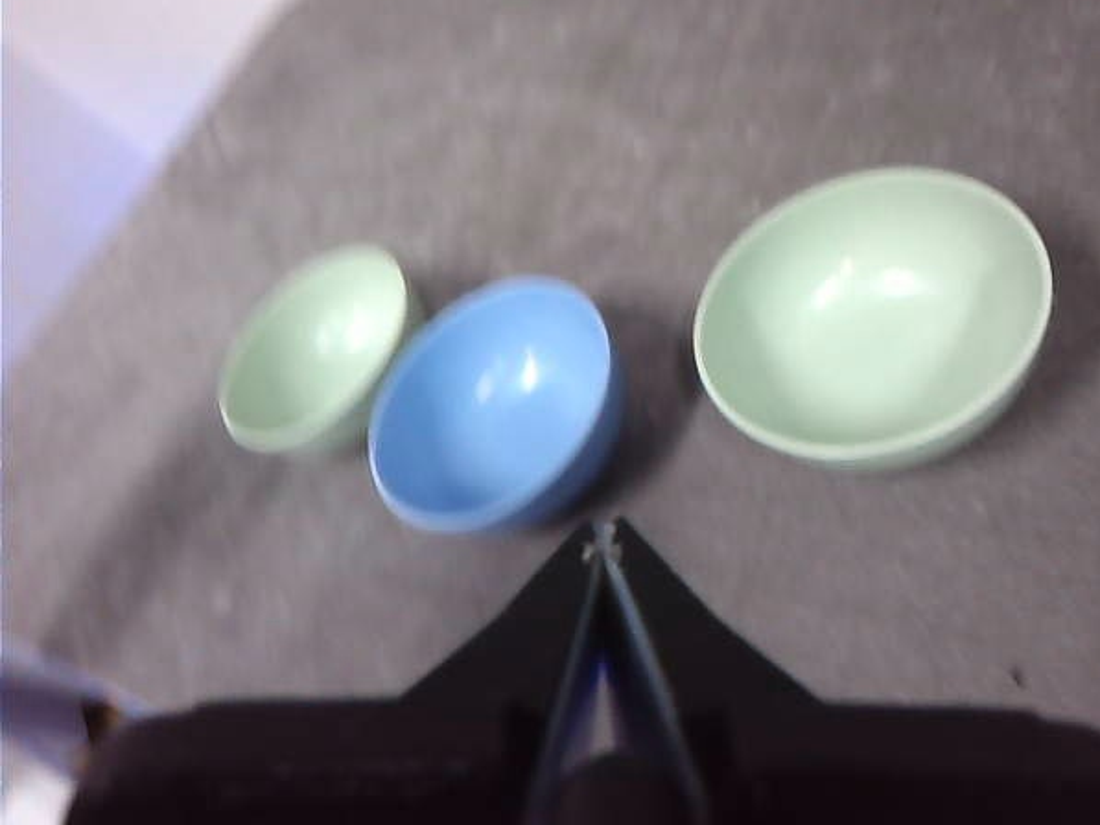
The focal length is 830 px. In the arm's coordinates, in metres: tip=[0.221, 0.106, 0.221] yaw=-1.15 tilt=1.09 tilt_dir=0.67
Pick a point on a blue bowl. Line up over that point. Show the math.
Blue bowl: at (498, 411)
Going straight down, the gripper lands at: (851, 803)
Error right in the image ≈ -0.155 m
Error up in the image ≈ 0.203 m
Image right, in the arm's axes = (cos(yaw), sin(yaw)) = (cos(-1.15), sin(-1.15)) = (0.408, -0.913)
Image up, in the arm's axes = (-sin(yaw), cos(yaw)) = (0.913, 0.408)
Move = error right · image right + error up · image up = -0.155 · (0.408, -0.913) + 0.203 · (0.913, 0.408) = (0.122, 0.224) m
Goal = tip + move = (0.221, 0.106) + (0.122, 0.224) = (0.343, 0.330) m
Length of the move = √(0.122² + 0.224²) = 0.255 m
Lined up to begin with (within 0.02 m)? 0.255 ≥ 0.02, so no
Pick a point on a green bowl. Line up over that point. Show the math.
Green bowl: at (874, 317)
Going straight down, the gripper lands at: (851, 803)
Error right in the image ≈ 0.047 m
Error up in the image ≈ 0.195 m
Image right, in the arm's axes = (cos(yaw), sin(yaw)) = (cos(-1.15), sin(-1.15)) = (0.408, -0.913)
Image up, in the arm's axes = (-sin(yaw), cos(yaw)) = (0.913, 0.408)
Move = error right · image right + error up · image up = 0.047 · (0.408, -0.913) + 0.195 · (0.913, 0.408) = (0.197, 0.037) m
Goal = tip + move = (0.221, 0.106) + (0.197, 0.037) = (0.418, 0.143) m
Length of the move = √(0.197² + 0.037²) = 0.200 m
Lined up to begin with (within 0.02 m)? 0.200 ≥ 0.02, so no
